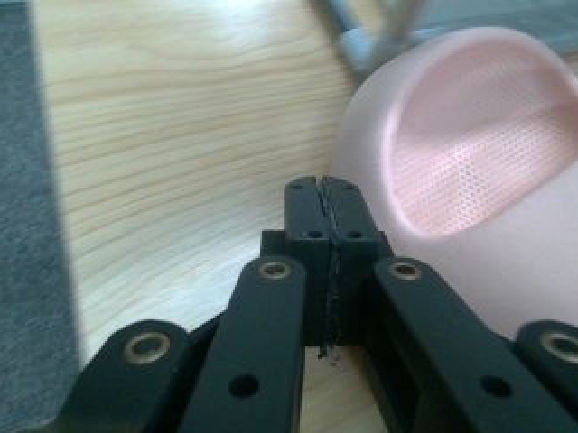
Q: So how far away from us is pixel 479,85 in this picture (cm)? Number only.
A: 11.1
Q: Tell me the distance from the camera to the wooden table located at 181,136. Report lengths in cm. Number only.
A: 13.3
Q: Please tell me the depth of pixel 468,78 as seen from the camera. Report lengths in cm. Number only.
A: 10.7
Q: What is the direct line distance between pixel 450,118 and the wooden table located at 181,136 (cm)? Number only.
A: 8.6
